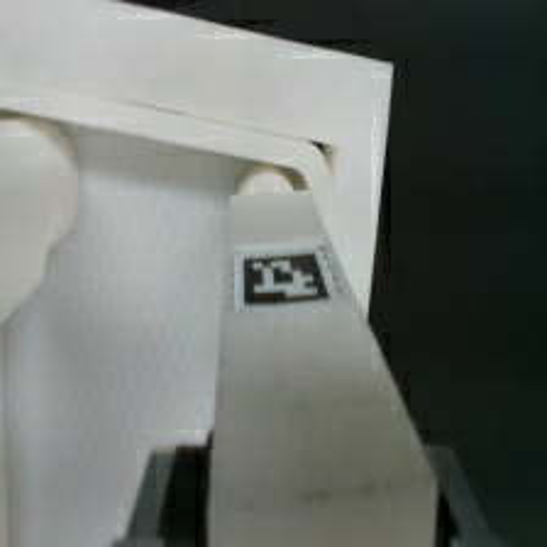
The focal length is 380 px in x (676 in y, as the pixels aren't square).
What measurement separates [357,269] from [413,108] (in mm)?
57

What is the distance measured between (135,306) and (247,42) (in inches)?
3.60

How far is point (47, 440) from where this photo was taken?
0.20m

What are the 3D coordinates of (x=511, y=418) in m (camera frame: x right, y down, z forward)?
(0.132, 0.047, 0.218)

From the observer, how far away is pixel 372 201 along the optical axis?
165mm

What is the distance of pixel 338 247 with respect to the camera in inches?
6.58

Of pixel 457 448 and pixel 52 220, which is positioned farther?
pixel 457 448

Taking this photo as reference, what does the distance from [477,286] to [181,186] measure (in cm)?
15.5

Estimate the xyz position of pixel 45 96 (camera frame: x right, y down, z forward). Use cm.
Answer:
(-8.9, -3.7, 14.8)

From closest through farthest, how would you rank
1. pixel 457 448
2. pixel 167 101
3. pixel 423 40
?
pixel 167 101, pixel 423 40, pixel 457 448

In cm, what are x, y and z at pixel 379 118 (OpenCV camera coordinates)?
(4.3, -3.5, 16.0)

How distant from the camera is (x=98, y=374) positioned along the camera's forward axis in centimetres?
19.2

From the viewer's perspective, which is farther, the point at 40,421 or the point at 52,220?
the point at 40,421

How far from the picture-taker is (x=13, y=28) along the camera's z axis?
144 mm

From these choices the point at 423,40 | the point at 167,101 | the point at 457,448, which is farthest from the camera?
the point at 457,448

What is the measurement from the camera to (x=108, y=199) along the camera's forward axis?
18.1cm

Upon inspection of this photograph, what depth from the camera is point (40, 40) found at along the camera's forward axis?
14.5 cm

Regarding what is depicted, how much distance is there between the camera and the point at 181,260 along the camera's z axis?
18.7 centimetres

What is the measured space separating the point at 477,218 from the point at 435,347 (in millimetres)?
43

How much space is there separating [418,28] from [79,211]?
16.6cm

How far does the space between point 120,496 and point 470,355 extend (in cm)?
19.1

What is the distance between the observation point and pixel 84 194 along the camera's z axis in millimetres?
179
